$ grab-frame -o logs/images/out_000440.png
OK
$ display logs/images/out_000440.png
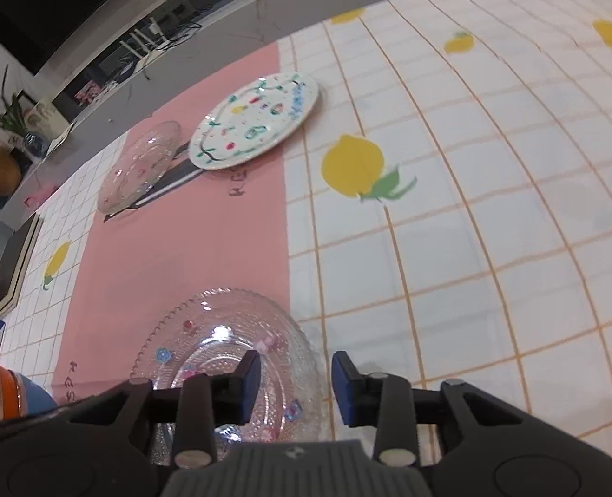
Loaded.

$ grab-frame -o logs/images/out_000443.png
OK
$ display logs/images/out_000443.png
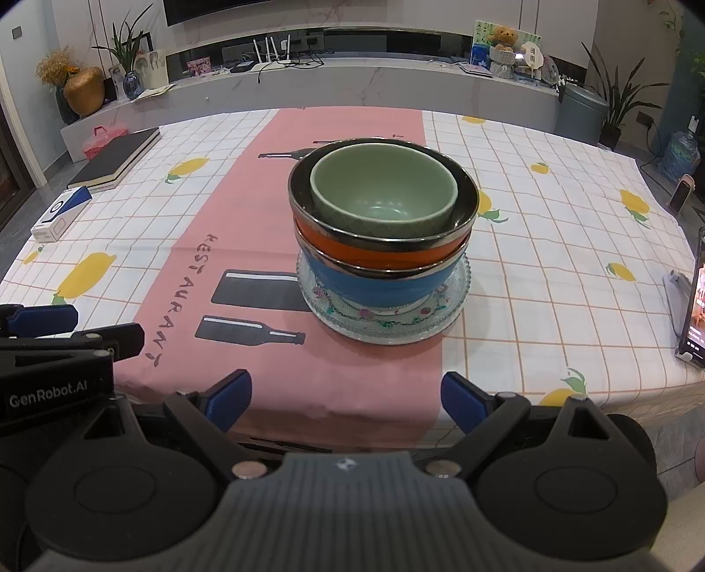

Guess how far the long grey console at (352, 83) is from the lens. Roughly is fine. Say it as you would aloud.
one thousand three hundred forty-nine millimetres
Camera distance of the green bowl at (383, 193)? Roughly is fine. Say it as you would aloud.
two hundred thirty-eight millimetres
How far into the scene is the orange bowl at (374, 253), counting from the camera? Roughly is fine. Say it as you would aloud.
one hundred eighty millimetres
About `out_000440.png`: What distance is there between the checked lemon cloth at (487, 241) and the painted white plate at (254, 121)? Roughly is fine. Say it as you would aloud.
two hundred fifty millimetres
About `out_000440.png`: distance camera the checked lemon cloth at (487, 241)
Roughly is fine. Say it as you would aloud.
one hundred seventy-eight millimetres
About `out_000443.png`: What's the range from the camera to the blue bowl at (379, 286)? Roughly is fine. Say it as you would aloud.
two hundred one millimetres
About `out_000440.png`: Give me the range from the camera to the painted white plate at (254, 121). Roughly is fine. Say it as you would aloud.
three hundred thirty-two millimetres
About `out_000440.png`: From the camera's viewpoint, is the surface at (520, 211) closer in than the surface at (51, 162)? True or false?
true
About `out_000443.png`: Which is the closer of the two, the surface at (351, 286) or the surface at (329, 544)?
the surface at (329, 544)
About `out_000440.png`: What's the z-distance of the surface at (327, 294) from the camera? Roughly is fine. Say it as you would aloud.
two hundred five millimetres
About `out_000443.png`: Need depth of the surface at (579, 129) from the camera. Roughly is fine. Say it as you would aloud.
one thousand one hundred thirty-six millimetres
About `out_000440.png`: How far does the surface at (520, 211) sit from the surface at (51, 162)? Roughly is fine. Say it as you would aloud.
two thousand one hundred fourteen millimetres
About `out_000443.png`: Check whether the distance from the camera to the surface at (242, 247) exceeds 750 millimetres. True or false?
false
